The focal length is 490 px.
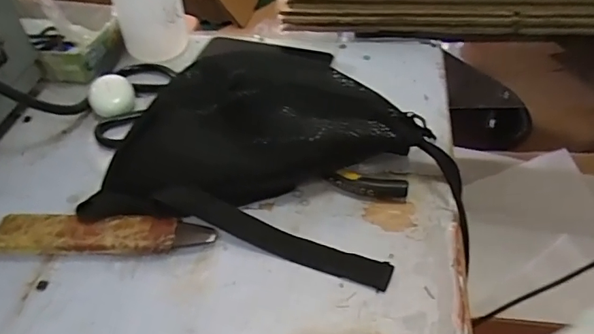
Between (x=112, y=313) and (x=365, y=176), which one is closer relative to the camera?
(x=112, y=313)

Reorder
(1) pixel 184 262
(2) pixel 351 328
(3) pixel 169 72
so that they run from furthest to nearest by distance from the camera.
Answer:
(3) pixel 169 72 > (1) pixel 184 262 > (2) pixel 351 328

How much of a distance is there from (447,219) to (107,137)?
0.342 meters

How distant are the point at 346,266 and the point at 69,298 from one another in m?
0.217

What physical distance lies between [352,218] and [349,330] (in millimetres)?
105

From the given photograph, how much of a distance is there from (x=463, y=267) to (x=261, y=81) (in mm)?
224

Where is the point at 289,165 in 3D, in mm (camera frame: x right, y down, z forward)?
(-7, -1, 418)

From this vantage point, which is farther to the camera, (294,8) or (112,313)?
(294,8)

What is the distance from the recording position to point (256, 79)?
16.71 inches

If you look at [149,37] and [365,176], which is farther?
[149,37]

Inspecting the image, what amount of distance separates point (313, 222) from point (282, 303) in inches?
3.18

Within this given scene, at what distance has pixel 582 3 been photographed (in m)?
0.577

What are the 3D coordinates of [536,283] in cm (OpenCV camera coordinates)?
(35.4, 17.2, 74.1)

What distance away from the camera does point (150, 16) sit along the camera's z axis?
0.570 meters

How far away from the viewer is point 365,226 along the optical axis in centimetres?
41.5

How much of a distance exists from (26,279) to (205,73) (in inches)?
8.98

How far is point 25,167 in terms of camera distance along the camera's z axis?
48.0 centimetres

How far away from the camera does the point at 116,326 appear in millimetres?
354

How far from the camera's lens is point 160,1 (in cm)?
56.0

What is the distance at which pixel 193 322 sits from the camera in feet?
1.169

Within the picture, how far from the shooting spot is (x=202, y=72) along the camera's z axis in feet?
1.418

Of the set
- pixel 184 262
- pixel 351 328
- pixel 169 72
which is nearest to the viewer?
pixel 351 328

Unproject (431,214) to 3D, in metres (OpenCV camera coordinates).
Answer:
(0.113, 0.040, 0.421)
